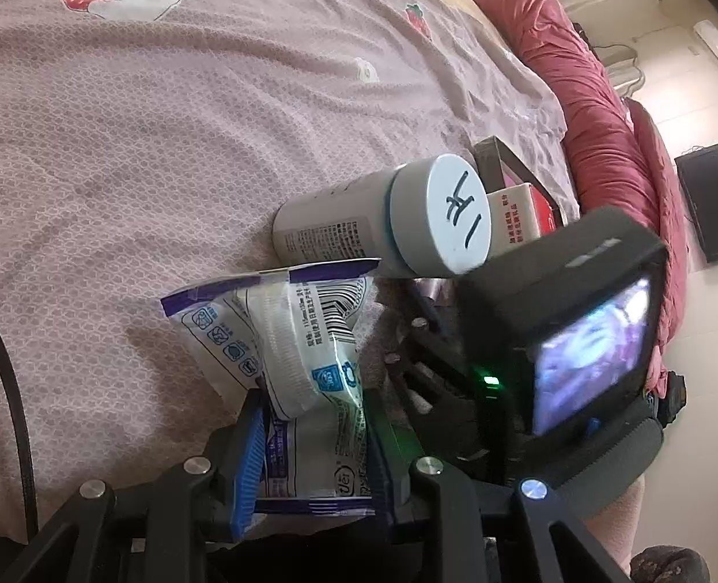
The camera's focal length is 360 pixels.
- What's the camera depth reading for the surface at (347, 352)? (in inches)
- 4.1 in.
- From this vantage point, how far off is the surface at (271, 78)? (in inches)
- 7.7 in.
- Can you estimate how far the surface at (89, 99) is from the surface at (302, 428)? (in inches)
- 7.0 in.
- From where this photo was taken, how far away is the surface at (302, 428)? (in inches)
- 4.1 in.
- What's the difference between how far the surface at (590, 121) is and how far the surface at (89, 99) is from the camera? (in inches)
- 25.8 in.
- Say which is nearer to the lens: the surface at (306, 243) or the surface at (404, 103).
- The surface at (306, 243).
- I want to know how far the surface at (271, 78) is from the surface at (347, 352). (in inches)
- 7.4 in.
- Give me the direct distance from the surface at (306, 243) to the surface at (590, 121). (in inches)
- 40.9 in.
